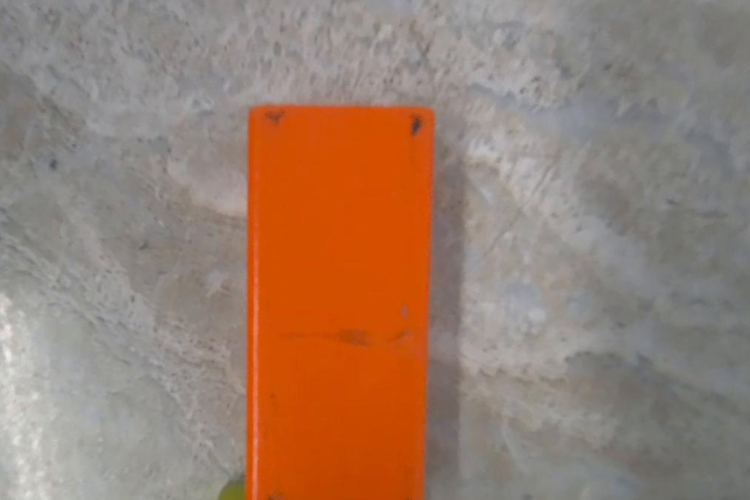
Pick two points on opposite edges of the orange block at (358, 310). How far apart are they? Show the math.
True span ≈ 2.9 cm
Edge pixels: (249, 309), (427, 311)
Span in the image = sqrt((427 - 249)^2 + (311 - 309)^2) = 178 px
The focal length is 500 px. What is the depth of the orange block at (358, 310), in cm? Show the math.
Distance = focal length * true span / span in the image = 500 * 2.9 / 178 = 8.1 cm
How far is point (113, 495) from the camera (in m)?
0.098
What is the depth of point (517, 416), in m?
0.097
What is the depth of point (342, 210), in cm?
7.9
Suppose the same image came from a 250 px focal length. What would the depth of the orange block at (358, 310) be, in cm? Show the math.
Distance = focal length * true span / span in the image = 250 * 2.9 / 178 = 4.1 cm
